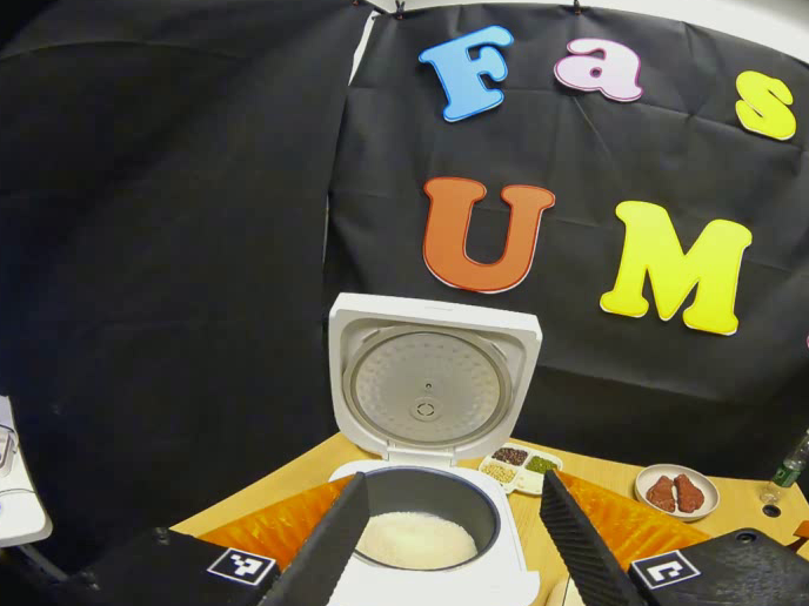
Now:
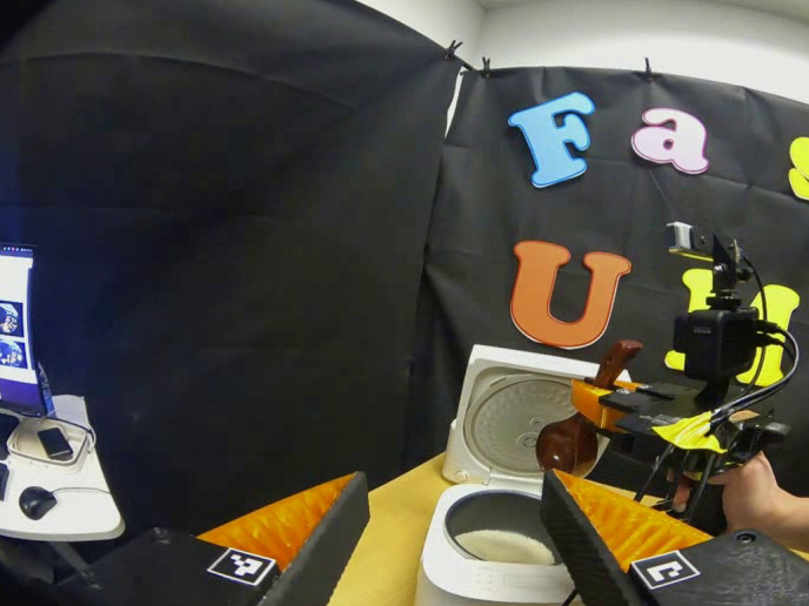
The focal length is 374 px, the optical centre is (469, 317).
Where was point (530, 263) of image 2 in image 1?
[443, 201]
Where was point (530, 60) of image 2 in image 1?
[449, 0]
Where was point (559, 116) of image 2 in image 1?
[474, 49]
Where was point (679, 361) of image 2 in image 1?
[615, 303]
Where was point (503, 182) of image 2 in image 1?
[414, 120]
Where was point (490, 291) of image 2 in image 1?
[401, 235]
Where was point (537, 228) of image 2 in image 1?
[450, 163]
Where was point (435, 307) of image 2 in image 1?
[344, 256]
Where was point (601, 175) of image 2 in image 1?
[520, 105]
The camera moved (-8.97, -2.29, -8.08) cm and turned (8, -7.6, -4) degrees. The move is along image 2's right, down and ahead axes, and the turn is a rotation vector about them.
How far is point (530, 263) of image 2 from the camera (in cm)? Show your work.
Same point in image 1: (443, 201)
Lens distortion: too large to triangulate
Estimated depth: about 96.0 cm
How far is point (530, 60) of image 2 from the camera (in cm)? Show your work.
Same point in image 1: (449, 0)
Lens distortion: too large to triangulate
Estimated depth: about 96.8 cm
